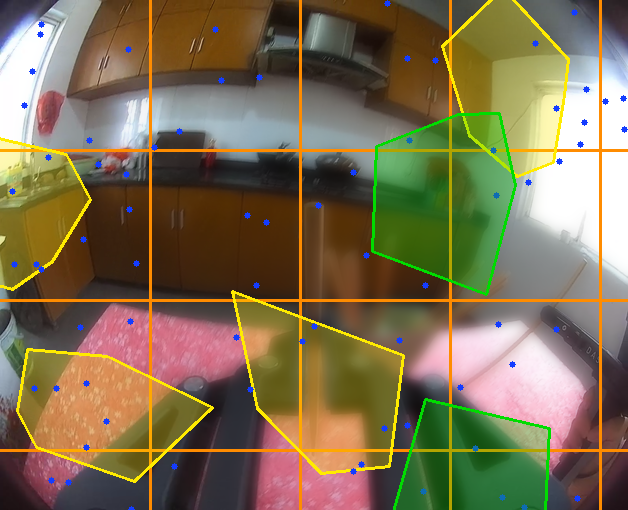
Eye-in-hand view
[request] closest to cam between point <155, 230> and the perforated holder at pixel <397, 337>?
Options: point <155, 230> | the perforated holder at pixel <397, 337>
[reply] the perforated holder at pixel <397, 337>
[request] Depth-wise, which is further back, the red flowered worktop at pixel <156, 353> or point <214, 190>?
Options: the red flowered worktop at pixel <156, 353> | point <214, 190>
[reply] point <214, 190>
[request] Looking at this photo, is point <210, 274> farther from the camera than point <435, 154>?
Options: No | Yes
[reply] No
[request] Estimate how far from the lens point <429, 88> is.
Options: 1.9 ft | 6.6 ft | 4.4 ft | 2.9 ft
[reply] 4.4 ft
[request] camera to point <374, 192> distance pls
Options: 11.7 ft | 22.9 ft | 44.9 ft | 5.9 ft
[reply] 5.9 ft
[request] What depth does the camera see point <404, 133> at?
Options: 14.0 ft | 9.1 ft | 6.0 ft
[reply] 6.0 ft
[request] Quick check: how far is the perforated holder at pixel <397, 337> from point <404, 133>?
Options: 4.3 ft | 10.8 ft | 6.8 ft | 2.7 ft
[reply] 6.8 ft
